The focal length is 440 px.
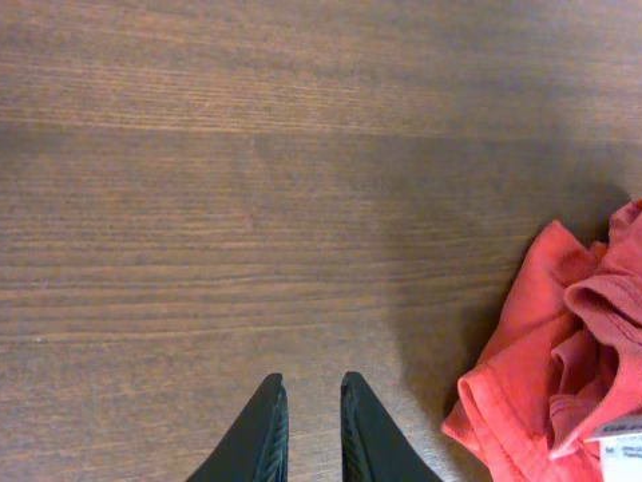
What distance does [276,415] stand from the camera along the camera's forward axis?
7.9 centimetres

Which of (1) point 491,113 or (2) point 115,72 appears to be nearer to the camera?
(2) point 115,72

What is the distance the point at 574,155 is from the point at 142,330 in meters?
0.288

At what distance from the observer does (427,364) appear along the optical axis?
0.239m

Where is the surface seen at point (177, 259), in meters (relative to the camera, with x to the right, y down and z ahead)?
(-0.071, 0.009, 0.214)

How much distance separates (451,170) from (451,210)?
0.025 m

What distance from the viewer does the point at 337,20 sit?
0.855 ft

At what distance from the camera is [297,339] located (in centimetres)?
22.3

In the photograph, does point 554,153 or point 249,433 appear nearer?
point 249,433

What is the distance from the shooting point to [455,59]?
10.99 inches

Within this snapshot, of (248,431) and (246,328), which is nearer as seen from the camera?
(248,431)

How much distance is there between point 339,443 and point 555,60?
0.946 feet

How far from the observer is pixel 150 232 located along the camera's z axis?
21.2 centimetres

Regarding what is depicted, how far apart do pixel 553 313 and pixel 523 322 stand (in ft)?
0.055

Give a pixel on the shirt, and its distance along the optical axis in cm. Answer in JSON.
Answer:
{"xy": [585, 350], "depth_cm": 22.5}

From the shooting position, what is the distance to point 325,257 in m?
0.234

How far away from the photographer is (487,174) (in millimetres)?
271

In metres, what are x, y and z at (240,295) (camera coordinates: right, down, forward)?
(-0.041, 0.027, 0.219)
